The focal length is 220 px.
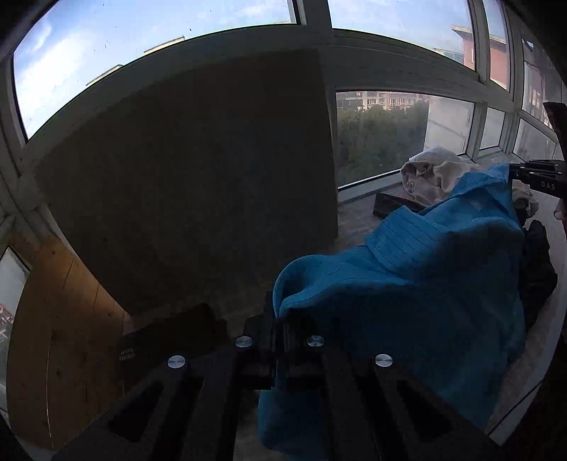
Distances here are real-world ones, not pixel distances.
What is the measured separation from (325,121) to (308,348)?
354 millimetres

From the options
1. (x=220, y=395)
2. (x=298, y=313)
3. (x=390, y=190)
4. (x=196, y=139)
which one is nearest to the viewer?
(x=220, y=395)

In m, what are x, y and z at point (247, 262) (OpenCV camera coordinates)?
(-0.067, 0.044, 0.432)

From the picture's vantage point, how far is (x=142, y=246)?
329mm

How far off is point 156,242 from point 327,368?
0.36 meters

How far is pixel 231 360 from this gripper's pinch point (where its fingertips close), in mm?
62

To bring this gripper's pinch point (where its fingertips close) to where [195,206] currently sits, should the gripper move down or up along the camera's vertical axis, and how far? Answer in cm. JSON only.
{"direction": "up", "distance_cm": 8.9}

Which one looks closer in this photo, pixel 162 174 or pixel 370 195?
pixel 162 174

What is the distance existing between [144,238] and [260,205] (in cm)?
21.4

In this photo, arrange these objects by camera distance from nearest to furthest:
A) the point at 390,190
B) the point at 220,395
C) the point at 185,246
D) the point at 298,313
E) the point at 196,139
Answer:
the point at 220,395
the point at 298,313
the point at 196,139
the point at 185,246
the point at 390,190

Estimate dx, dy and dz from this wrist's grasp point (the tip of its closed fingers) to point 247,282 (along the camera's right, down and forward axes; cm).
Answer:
(-7.1, 5.8, 33.2)

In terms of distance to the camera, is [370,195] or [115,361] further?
[370,195]

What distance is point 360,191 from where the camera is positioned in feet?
2.17

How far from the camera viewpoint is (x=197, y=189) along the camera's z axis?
1.040 ft

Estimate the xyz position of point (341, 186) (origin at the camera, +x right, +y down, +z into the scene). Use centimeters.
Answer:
(19.6, -17.4, 67.3)

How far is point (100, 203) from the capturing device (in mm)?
259

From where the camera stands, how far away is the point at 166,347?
15.83 inches

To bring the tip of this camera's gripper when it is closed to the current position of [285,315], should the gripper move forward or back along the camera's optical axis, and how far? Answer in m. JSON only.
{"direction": "back", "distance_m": 0.025}

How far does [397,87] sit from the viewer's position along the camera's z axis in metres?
0.35

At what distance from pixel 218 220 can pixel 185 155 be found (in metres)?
0.12

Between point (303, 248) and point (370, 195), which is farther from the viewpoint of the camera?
point (370, 195)

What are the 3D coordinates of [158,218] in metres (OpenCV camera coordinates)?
(-0.200, -0.036, 0.315)

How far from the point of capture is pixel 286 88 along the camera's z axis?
0.907 feet

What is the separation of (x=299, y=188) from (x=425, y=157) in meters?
0.60

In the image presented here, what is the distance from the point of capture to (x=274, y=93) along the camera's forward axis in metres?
0.28

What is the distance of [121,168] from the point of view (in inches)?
9.87

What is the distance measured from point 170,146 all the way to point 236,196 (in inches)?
5.33
